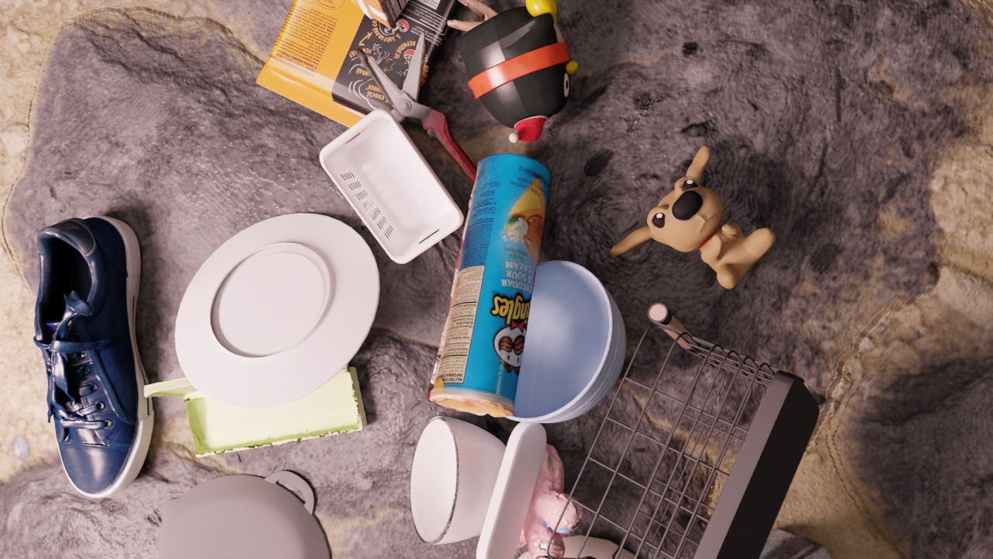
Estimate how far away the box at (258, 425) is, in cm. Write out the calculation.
Opposite edges: (145, 387), (365, 425)
Actual size ≈ 22.5 cm
Apparent size = √((365 − 145)² + (425 − 387)²) = 223 px
Focal length ≈ 710 px
Distance from the camera = focal length × actual size ÷ apparent size = 710 × 22.5 ÷ 223 = 71.6 cm
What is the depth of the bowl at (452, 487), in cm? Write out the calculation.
Opposite edges: (447, 416), (447, 544)
Actual size ≈ 12.0 cm
Apparent size = 544 − 416 = 128 px
Distance from the camera = focal length × actual size ÷ apparent size = 710 × 12.0 ÷ 128 = 66.6 cm
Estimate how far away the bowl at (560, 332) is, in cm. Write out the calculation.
Opposite edges: (577, 263), (547, 423)
Actual size ≈ 14.8 cm
Apparent size = √((577 − 547)² + (423 − 263)²) = 163 px
Distance from the camera = focal length × actual size ÷ apparent size = 710 × 14.8 ÷ 163 = 64.5 cm
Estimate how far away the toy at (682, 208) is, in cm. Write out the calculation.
Opposite edges: (708, 147), (612, 254)
Actual size ≈ 13.0 cm
Apparent size = √((708 − 612)² + (254 − 147)²) = 144 px
Distance from the camera = focal length × actual size ÷ apparent size = 710 × 13.0 ÷ 144 = 64.1 cm
